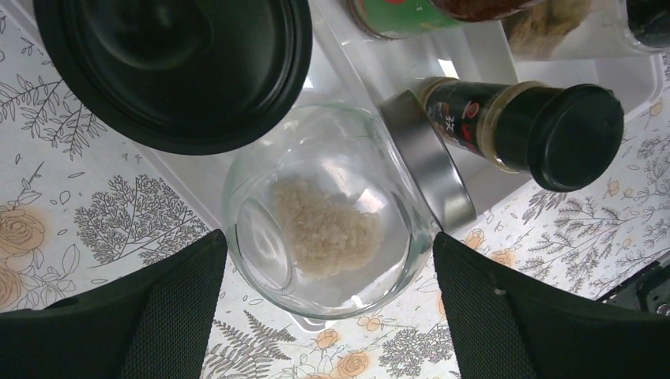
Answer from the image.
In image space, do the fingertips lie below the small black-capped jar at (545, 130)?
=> yes
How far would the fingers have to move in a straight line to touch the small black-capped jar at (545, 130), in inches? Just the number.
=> 4
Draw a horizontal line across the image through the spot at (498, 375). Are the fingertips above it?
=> yes
